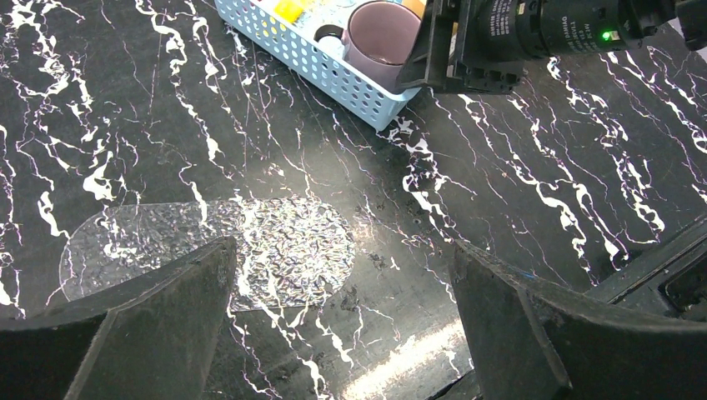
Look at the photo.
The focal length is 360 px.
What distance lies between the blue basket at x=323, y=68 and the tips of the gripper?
30.9 centimeters

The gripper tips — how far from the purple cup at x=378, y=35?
30.6 centimeters

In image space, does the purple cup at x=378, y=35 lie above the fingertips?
yes

